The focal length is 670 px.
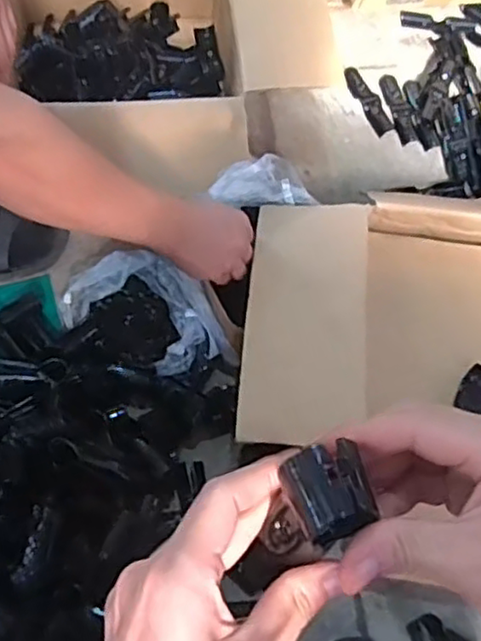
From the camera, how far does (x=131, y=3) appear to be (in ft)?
3.376

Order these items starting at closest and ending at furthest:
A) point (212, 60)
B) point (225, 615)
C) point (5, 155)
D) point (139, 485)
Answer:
point (225, 615) < point (5, 155) < point (139, 485) < point (212, 60)

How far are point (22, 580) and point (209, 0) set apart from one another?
852 millimetres

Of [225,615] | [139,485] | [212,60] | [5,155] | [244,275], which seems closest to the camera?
[225,615]

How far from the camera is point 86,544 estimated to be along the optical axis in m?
0.670

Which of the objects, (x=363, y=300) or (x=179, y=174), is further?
(x=179, y=174)

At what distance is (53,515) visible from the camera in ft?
2.136

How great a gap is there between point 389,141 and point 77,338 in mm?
564

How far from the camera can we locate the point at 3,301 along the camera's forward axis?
847 millimetres

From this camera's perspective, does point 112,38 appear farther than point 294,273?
Yes

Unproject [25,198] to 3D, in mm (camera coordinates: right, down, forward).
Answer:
(-188, -107, 581)

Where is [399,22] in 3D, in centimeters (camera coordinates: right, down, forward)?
(26.9, -50.8, 113.8)

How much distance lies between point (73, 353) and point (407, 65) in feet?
2.310

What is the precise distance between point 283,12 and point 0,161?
0.542 meters

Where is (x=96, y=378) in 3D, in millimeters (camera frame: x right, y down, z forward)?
(-174, 68, 807)

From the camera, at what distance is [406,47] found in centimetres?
110.6

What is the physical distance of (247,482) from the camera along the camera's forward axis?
29.7cm

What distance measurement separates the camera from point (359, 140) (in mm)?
1039

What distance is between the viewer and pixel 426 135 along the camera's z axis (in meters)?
1.033

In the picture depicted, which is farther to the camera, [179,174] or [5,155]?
[179,174]

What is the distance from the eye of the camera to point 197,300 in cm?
83.1

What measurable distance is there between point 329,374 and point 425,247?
22.6 cm

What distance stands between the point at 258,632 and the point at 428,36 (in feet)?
3.515
